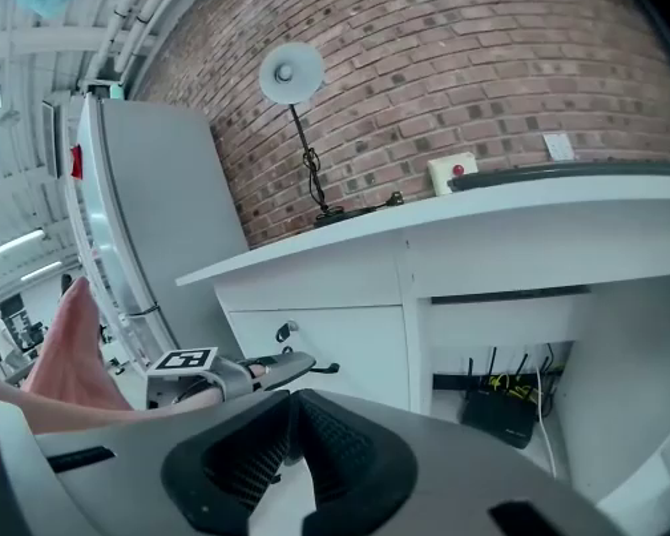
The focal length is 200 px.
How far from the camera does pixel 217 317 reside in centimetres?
65.3

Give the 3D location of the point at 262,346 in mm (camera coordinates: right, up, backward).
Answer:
(-117, -130, -303)

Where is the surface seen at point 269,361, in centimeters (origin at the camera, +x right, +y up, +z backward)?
(-6.8, -10.0, -19.4)

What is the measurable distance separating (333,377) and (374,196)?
1.910 ft

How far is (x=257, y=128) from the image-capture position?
73.4 centimetres

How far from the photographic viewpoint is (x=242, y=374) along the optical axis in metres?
0.157

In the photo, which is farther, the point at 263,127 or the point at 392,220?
the point at 263,127

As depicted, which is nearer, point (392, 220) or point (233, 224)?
point (392, 220)

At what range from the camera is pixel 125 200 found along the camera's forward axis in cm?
41.1

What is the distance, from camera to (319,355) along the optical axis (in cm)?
25.5

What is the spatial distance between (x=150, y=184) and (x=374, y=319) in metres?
0.785

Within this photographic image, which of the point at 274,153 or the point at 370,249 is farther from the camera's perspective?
the point at 274,153

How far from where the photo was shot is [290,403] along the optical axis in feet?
0.299

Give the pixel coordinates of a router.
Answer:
(496, 411)

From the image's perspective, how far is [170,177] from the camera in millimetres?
562

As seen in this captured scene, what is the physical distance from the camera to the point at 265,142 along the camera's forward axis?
2.445 feet

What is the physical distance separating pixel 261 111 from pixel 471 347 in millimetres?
1169

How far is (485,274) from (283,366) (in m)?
0.211
